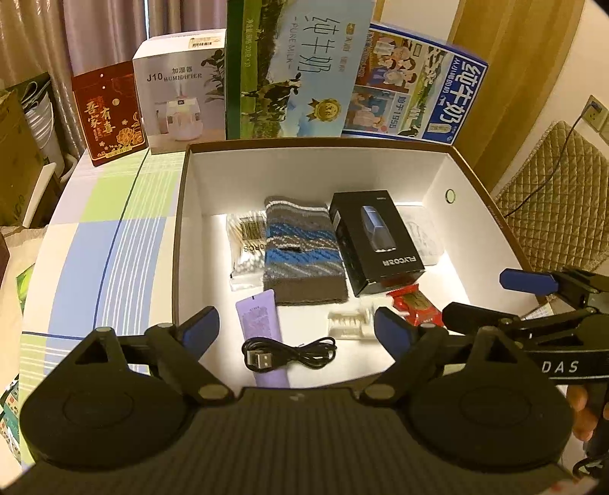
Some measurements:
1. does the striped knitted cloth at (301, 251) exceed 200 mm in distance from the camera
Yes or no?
yes
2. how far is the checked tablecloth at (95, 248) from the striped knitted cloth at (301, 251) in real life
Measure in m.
approx. 0.274 m
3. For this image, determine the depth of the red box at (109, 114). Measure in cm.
approx. 34.4 cm
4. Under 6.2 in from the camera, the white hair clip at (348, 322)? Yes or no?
no
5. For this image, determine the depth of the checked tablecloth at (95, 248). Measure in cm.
approx. 31.0 cm
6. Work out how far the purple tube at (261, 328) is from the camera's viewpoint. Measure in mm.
approx. 264 mm
